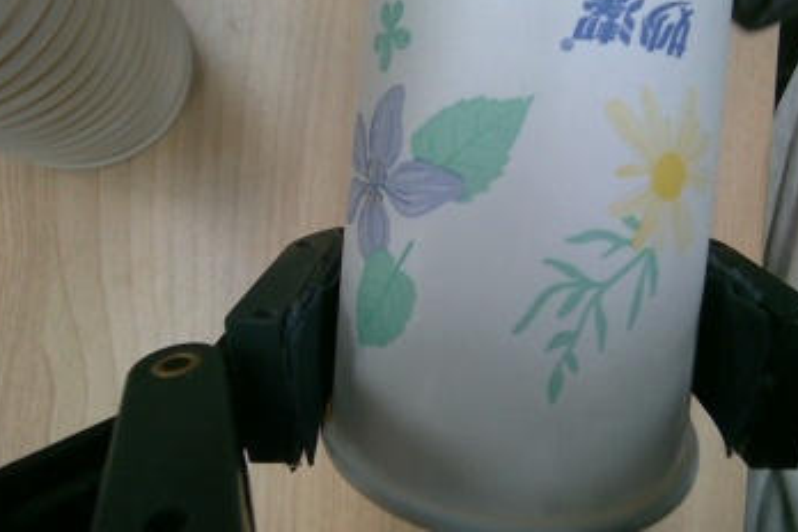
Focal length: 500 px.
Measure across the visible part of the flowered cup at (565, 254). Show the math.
Actual span ≈ 4.5 cm
Edge pixels: (348, 238), (702, 265)
Span in pixels = √((702 - 348)² + (265 - 238)²) = 355 px
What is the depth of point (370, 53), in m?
0.062
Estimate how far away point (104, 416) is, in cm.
16.2
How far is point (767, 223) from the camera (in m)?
0.204
